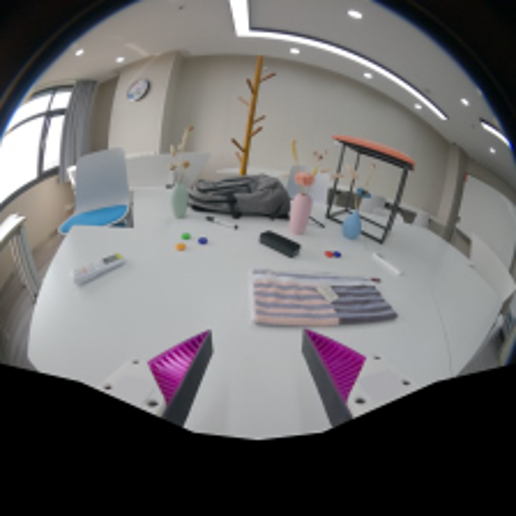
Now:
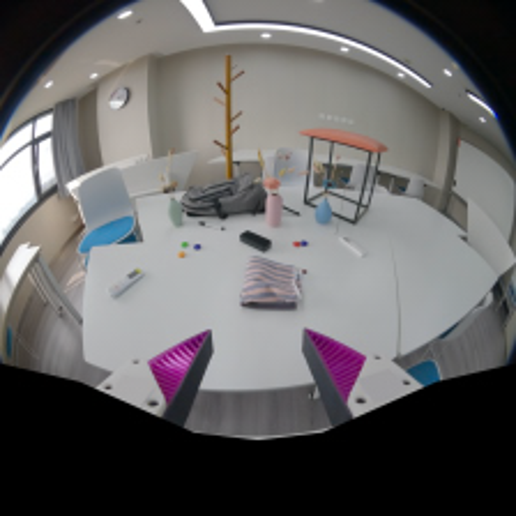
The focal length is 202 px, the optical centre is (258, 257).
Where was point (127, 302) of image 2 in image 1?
[94, 294]
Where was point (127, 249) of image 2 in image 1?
[113, 233]
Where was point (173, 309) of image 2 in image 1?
[159, 316]
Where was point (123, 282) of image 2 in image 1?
[94, 266]
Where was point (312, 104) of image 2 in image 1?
[328, 128]
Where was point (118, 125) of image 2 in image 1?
[131, 117]
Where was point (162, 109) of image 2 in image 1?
[178, 110]
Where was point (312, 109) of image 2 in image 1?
[328, 133]
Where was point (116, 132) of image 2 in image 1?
[128, 124]
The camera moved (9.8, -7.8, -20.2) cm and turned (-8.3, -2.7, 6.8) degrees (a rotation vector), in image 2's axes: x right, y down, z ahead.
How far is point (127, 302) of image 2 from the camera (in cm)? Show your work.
Match in image 1: (94, 294)
Lens distortion: too large to triangulate
Depth by eye ≈ 56.3 cm
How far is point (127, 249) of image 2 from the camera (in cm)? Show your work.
Match in image 1: (113, 233)
Lens distortion: too large to triangulate
Depth by eye ≈ 80.0 cm
